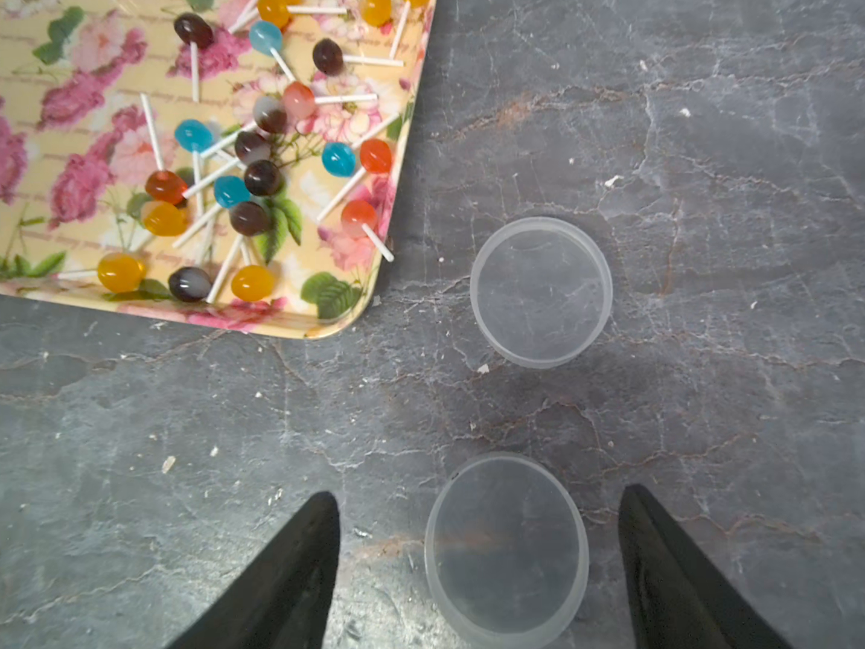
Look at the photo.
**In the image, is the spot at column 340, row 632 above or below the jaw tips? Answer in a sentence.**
In the image, the spot at column 340, row 632 is below the jaw tips.

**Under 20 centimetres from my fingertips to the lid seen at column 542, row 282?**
Yes

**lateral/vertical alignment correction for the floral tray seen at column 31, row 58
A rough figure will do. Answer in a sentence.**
The in-plane displacement between the gripper axis and the floral tray amounts to 24 centimetres left and 10 centimetres up.

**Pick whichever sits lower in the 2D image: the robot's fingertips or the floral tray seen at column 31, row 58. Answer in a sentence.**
The robot's fingertips are lower in the 2D image.

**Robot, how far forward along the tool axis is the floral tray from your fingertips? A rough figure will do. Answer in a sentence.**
The approach depth from the fingertips to the floral tray is about 18 centimetres.

